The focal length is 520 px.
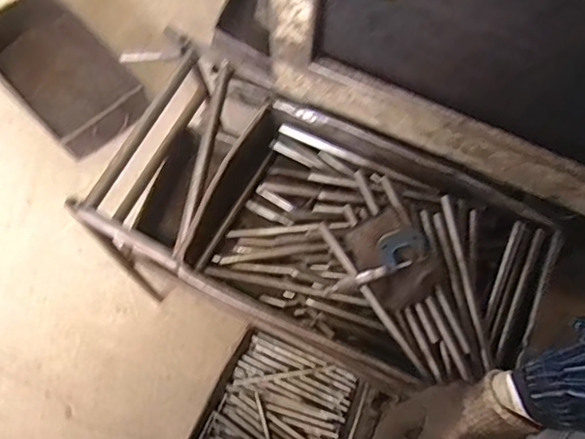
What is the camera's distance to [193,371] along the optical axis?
4.381 feet

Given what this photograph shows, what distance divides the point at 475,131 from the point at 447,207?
0.107 m

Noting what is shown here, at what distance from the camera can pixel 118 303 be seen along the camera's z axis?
1.396 m

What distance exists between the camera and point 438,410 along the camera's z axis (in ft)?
1.604

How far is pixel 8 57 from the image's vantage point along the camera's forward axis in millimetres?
1564

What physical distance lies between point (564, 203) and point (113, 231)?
66.7 cm

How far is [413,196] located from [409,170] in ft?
0.133

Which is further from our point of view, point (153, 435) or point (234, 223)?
point (153, 435)

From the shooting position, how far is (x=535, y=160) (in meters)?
0.656

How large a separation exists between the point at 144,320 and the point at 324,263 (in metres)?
0.813

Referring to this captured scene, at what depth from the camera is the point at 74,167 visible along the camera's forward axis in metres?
1.498

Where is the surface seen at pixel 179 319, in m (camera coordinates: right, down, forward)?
(-0.289, 0.257, 1.360)

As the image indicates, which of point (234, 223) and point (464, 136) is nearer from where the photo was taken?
point (464, 136)

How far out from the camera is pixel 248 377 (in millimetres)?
1259

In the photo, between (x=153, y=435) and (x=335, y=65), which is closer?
(x=335, y=65)

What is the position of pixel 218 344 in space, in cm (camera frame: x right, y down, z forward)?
(-18.9, 31.9, 134.2)

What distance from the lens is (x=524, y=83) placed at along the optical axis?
1.944 feet

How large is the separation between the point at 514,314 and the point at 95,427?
107.6 centimetres

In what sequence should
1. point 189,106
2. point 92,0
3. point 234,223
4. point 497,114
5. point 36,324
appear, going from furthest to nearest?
point 92,0, point 36,324, point 189,106, point 234,223, point 497,114

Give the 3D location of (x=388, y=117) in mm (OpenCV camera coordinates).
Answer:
(133, -141, 710)

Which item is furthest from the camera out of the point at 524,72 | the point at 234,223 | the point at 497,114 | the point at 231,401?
the point at 231,401

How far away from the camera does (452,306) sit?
646mm

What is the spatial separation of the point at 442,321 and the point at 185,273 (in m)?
0.327
